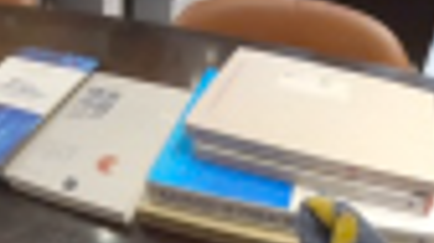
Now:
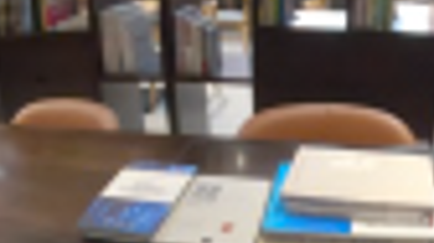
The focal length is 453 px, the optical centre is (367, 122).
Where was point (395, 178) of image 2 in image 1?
[377, 118]
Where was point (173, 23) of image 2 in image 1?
out of view
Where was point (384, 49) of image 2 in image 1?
out of view
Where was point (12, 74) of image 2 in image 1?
out of view
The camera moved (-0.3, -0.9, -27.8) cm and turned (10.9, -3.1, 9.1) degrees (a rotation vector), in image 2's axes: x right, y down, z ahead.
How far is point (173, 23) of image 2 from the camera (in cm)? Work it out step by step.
Match in image 1: out of view, so can't triangulate
Estimated depth ≈ 171.0 cm
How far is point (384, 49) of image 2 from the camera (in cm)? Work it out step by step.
Match in image 1: out of view, so can't triangulate
Estimated depth ≈ 169.9 cm
